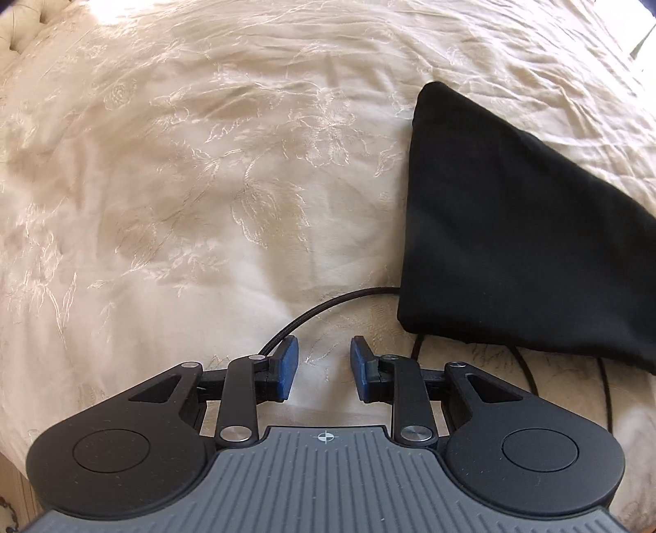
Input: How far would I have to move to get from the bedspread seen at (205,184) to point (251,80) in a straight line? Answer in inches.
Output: 4.9in
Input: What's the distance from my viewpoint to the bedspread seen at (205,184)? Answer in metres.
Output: 0.200m
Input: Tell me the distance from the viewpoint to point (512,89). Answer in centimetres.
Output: 23.5cm
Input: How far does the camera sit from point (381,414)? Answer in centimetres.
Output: 14.5cm
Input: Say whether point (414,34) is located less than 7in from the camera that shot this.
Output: no
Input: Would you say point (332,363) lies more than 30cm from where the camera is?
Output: no
